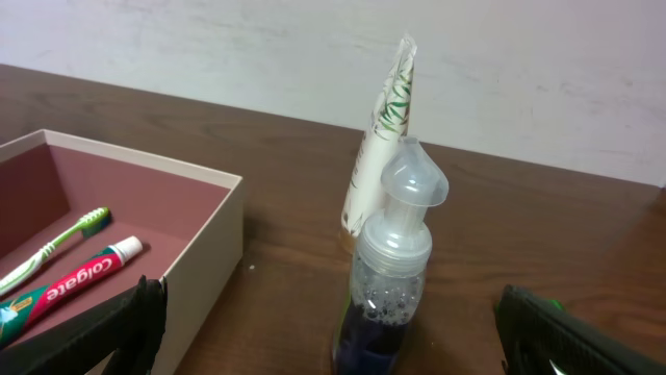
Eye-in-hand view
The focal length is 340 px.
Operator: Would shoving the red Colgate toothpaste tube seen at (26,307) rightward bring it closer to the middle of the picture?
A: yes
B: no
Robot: A
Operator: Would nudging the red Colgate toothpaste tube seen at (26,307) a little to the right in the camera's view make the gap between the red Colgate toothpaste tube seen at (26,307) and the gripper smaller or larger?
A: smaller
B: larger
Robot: A
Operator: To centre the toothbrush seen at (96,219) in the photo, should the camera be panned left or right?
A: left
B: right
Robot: A
